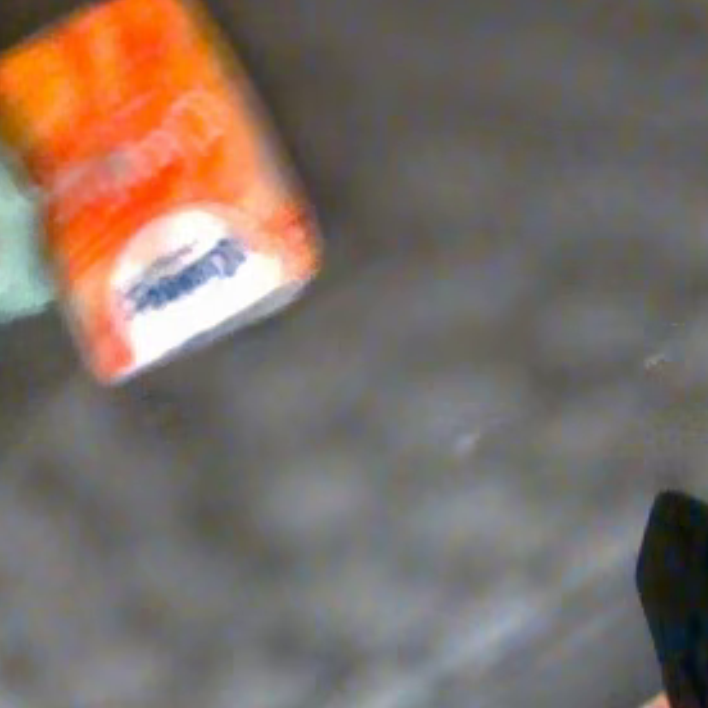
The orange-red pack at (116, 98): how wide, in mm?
Measured across, the orange-red pack at (116, 98) comes to 51 mm.
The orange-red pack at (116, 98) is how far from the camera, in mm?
The distance between the lens and the orange-red pack at (116, 98) is 176 mm.
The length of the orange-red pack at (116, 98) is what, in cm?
Tip to tip, the orange-red pack at (116, 98) measures about 7.5 cm.
